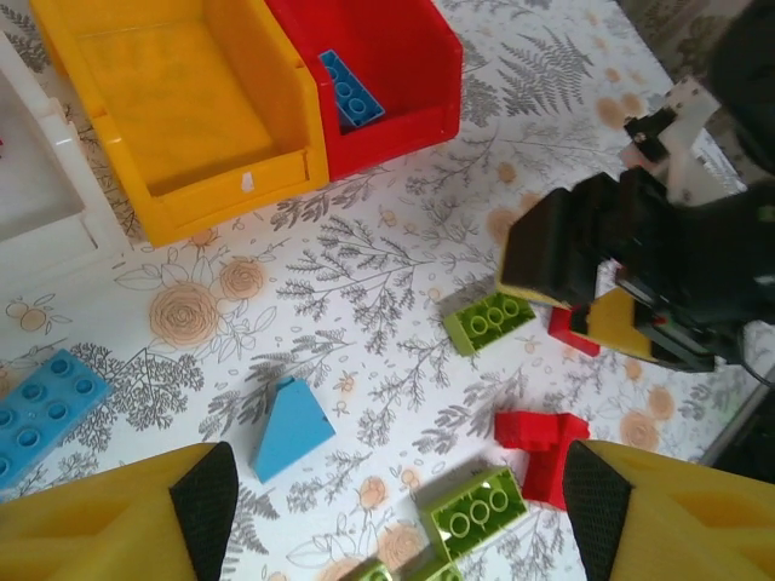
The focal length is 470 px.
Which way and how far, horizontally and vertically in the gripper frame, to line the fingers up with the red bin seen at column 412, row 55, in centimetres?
1.3 right; 7.8 up
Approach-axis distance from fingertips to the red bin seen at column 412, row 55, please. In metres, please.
0.341
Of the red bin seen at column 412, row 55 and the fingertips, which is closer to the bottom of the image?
the fingertips
